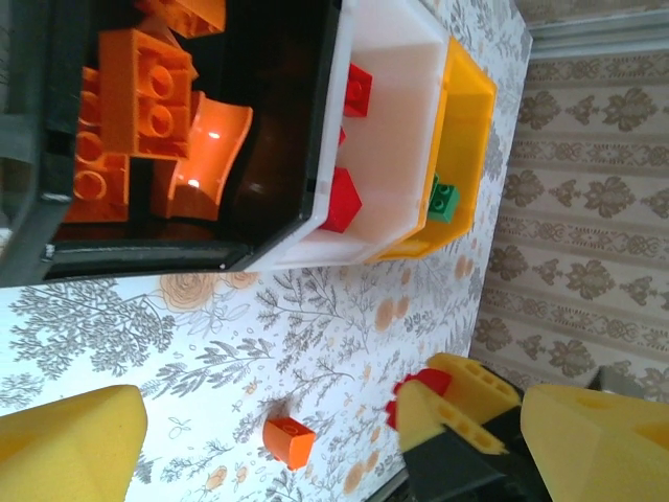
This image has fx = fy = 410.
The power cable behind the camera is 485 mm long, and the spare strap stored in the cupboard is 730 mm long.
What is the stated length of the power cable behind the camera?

485 mm

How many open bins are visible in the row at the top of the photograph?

There are three open bins in the row.

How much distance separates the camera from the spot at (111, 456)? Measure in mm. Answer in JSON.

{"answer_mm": 81}

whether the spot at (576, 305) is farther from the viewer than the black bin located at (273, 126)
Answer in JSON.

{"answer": true}

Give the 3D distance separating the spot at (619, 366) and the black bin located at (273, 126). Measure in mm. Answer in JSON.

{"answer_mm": 701}

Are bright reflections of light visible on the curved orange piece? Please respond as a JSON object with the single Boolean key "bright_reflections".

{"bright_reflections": true}

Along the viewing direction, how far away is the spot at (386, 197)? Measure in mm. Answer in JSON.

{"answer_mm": 316}

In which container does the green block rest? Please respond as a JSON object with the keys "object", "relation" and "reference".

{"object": "green block", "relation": "in", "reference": "yellow bin"}

